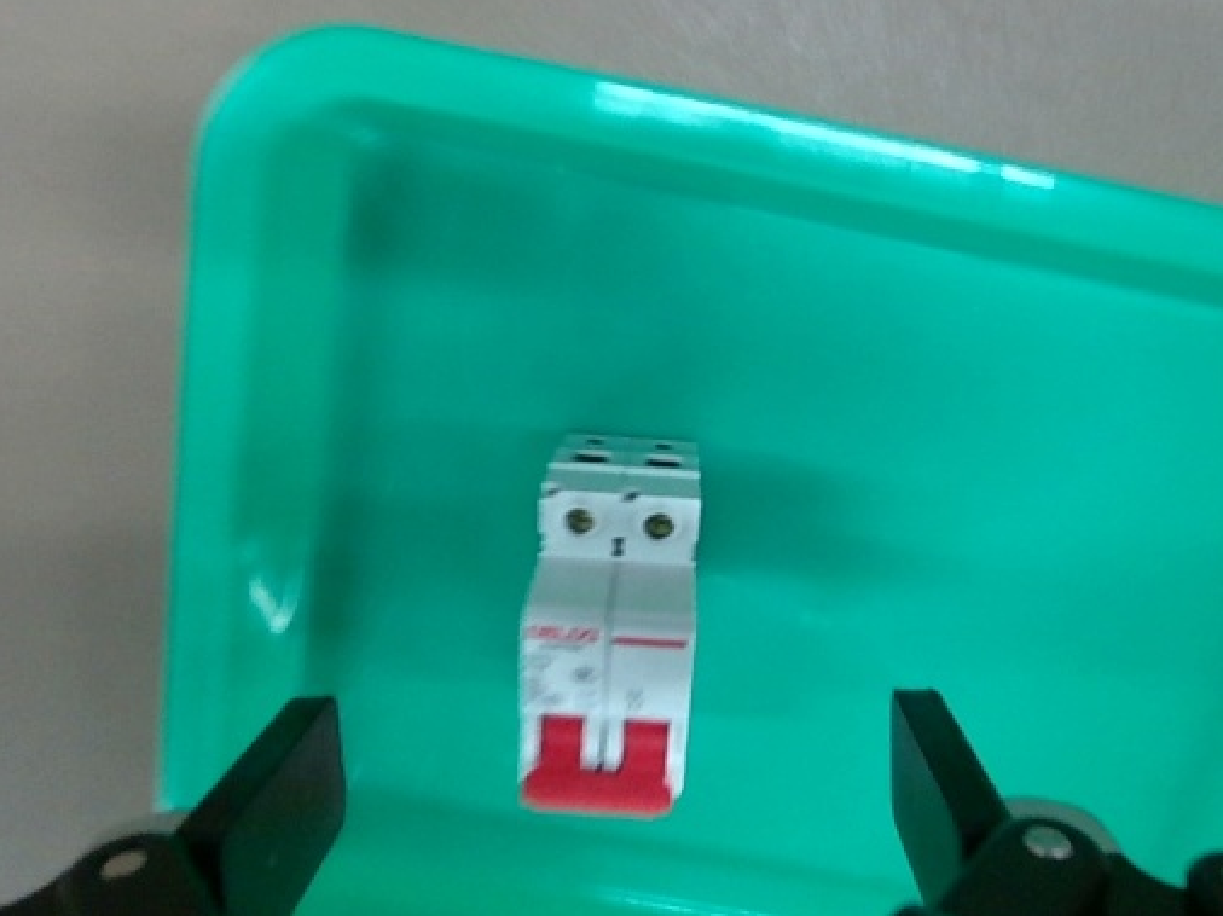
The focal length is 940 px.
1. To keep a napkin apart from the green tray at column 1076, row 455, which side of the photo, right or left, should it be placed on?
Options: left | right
left
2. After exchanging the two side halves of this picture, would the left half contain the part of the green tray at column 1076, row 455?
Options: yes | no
yes
